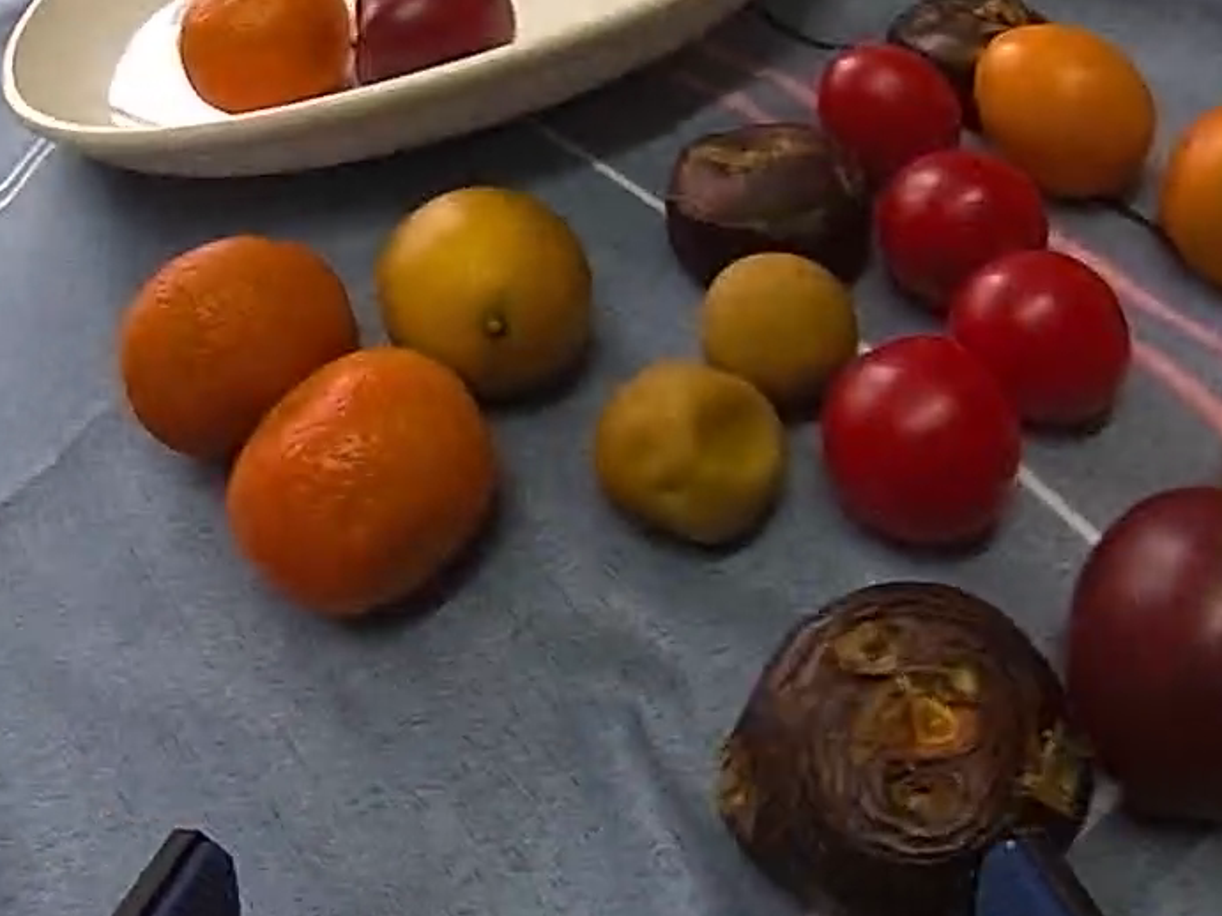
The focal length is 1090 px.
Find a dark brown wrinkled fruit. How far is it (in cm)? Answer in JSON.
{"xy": [901, 736], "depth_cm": 12.1}
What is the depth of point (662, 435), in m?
0.157
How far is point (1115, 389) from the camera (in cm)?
16.1
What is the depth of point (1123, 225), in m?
0.197
